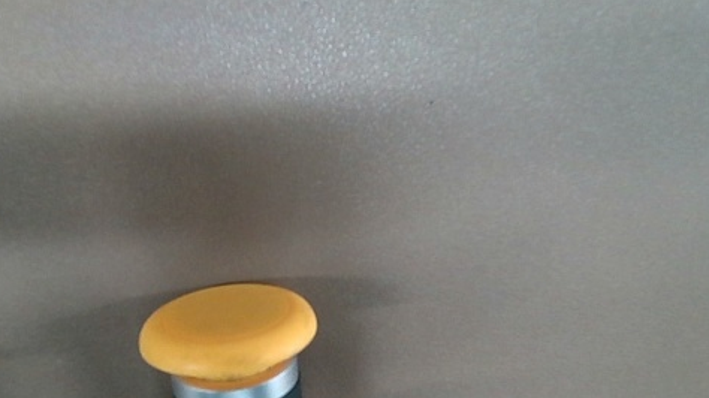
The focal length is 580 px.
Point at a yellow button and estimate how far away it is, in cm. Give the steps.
Position in the image: (229, 334)
Opposite edges: (139, 335), (313, 335)
Apparent size = 313 − 139 = 174 px
Real size ≈ 3.9 cm
Depth = focal length × real size / apparent size = 580 × 3.9 / 174 = 13.0 cm
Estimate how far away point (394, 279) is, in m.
0.15
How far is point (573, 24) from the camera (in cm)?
13.1
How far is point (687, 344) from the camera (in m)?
0.16
